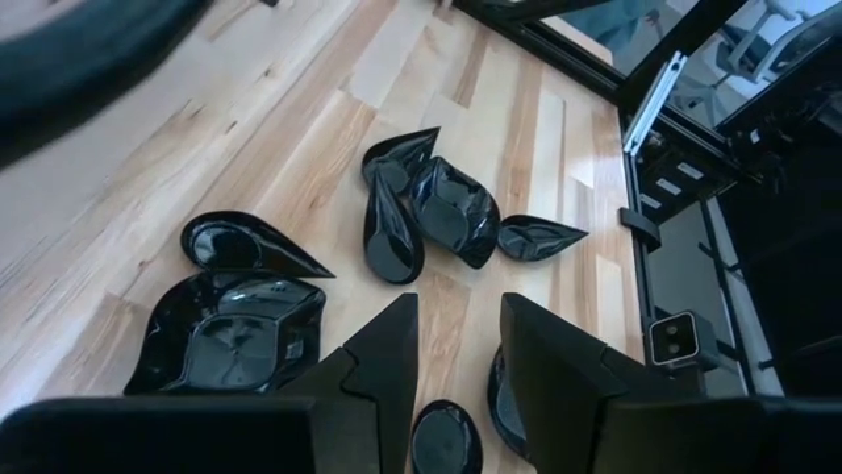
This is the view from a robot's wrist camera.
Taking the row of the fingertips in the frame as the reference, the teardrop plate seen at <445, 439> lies below it.
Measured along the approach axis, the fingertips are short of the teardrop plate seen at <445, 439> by 112 mm.
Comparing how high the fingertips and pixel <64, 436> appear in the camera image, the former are higher.
